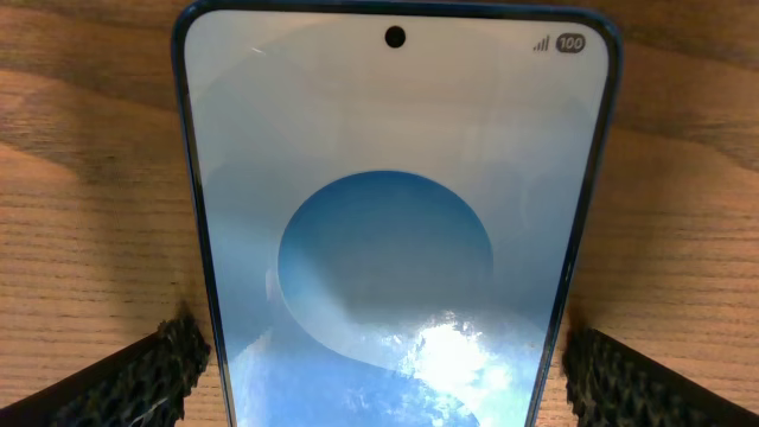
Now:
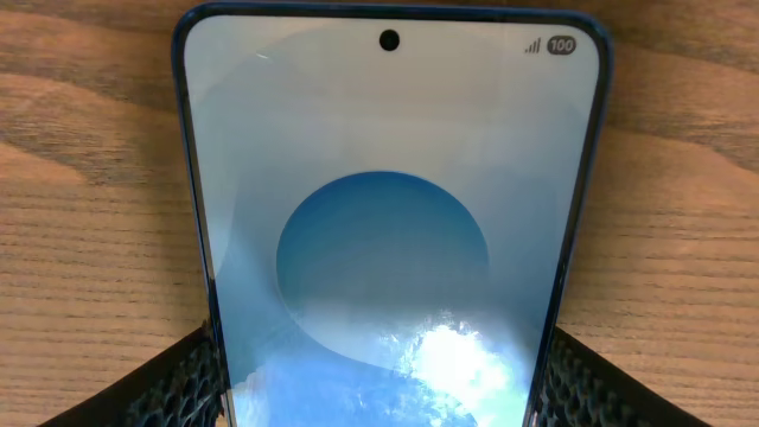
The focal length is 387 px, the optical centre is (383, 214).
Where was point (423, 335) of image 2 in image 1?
[426, 335]
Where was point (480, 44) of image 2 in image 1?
[481, 42]
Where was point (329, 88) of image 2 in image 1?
[326, 86]
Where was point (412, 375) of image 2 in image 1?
[414, 375]
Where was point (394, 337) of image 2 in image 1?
[397, 337]
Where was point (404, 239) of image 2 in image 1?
[403, 239]
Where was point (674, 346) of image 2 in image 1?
[673, 347]
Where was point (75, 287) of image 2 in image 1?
[69, 287]
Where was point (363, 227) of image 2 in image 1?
[361, 227]
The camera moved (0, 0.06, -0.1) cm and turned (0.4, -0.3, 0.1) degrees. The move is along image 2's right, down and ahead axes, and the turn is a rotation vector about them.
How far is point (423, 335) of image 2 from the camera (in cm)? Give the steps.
Match in image 1: (426, 335)
Lens distortion: small
Corrected for the turn = (426, 335) rotated by (-0.4, 0.3, -0.1) degrees = (428, 338)
Parallax in x = 428 - 423 = 5 px, too small to triangulate
Depth: about 8.5 cm
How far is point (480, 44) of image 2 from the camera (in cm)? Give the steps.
Match in image 1: (481, 42)
Lens distortion: small
Corrected for the turn = (481, 42) rotated by (-0.4, 0.3, -0.1) degrees = (483, 45)
Parallax in x = 483 - 480 = 3 px, too small to triangulate
Depth: about 6.4 cm
